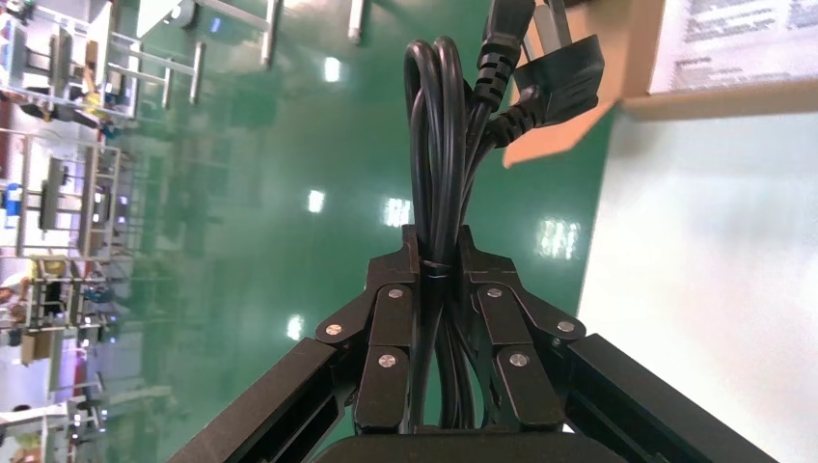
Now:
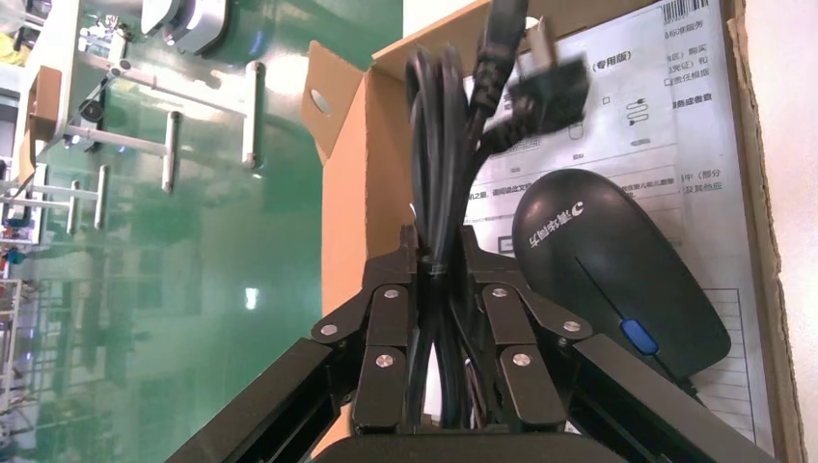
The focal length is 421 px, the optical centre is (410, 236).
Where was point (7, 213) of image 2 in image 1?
[105, 85]
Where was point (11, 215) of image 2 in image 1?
[108, 89]
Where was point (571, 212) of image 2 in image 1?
out of view
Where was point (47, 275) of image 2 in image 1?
[140, 148]
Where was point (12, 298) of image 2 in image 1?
[110, 165]
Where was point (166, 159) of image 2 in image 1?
[266, 36]
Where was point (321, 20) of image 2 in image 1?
out of view
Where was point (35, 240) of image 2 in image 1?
[130, 114]
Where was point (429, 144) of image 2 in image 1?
moved
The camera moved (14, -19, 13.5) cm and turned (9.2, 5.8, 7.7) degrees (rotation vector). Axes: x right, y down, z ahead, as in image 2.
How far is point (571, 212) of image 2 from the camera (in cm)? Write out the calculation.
Match in image 1: out of view, so can't triangulate
Estimated depth ~ 18.4 cm
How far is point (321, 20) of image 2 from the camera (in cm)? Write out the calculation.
Match in image 1: out of view, so can't triangulate
Estimated depth ~ 155.6 cm
